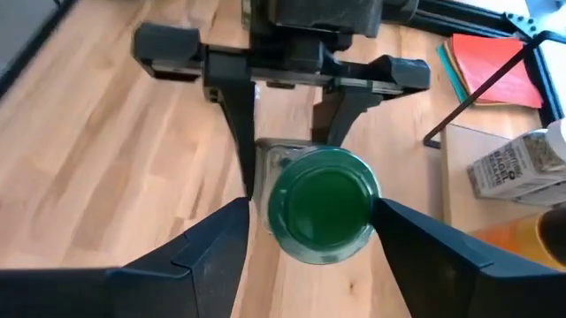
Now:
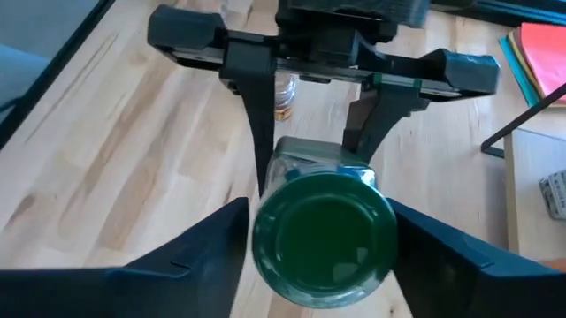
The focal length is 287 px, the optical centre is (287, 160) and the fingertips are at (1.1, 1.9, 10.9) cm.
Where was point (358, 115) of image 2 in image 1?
[325, 113]
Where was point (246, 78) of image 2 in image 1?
[227, 84]
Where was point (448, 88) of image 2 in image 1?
[394, 87]
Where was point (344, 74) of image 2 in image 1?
[308, 79]
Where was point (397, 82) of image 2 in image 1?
[354, 84]
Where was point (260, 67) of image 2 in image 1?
[239, 75]
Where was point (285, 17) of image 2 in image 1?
[258, 30]
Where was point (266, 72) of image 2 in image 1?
[245, 79]
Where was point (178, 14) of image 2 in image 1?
[162, 30]
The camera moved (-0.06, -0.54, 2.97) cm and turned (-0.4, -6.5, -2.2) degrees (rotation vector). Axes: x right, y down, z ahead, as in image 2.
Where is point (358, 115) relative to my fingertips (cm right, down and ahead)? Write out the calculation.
Match in image 1: (325, 113)
Lens distortion: small
Without the rotation = (325, 113) rotated by (0.4, 6.5, 2.2) degrees = (361, 112)
Parallax in x = 361 - 358 = 3 px, too small to triangulate
Estimated depth ≈ 17.7 cm
Right of the camera = (x - centre x) * depth / focal length = (358 - 287) * 17.7 / 287 = 4.4 cm
Down from the camera = (y - centre y) * depth / focal length = (115 - 160) * 17.7 / 287 = -2.8 cm
Offset = (right, down, depth) - fingertips = (4.4, -2.8, 17.7) - (1.1, 1.9, 10.9) = (3.3, -4.7, 6.8) cm
Is that point where the fingertips would close? no
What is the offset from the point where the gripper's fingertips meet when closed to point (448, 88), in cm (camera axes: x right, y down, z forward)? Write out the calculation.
Match in image 1: (394, 87)
Lens distortion: too large to triangulate
Estimated depth ≈ 14.9 cm
Right of the camera ≈ 8.5 cm
Down from the camera ≈ -3.8 cm
Offset = (right, down, depth) - fingertips = (8.5, -3.8, 14.9) - (1.1, 1.9, 10.9) = (7.4, -5.7, 4.0) cm
Is that point where the fingertips would close? no
